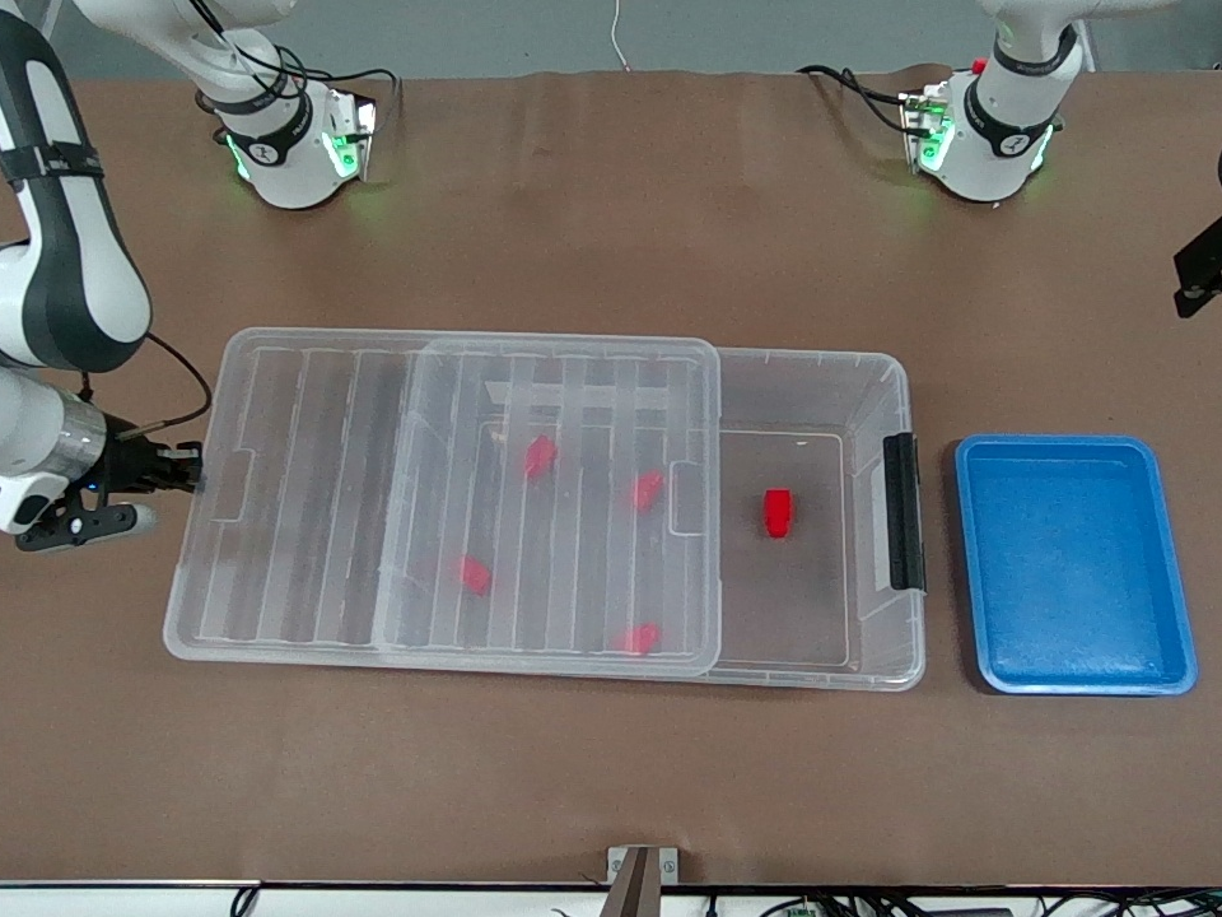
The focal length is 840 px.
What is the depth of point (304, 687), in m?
1.050
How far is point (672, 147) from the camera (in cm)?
132.9
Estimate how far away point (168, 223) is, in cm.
130.1
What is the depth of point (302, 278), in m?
1.264
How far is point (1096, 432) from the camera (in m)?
1.139
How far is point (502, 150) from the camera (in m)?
1.342
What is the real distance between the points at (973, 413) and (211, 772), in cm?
108.6
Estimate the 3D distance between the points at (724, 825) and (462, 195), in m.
0.978
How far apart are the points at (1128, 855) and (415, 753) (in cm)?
84.1
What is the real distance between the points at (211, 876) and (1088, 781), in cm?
103.5
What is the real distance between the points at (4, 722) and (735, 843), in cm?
90.8
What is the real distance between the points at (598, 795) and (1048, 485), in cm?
70.6
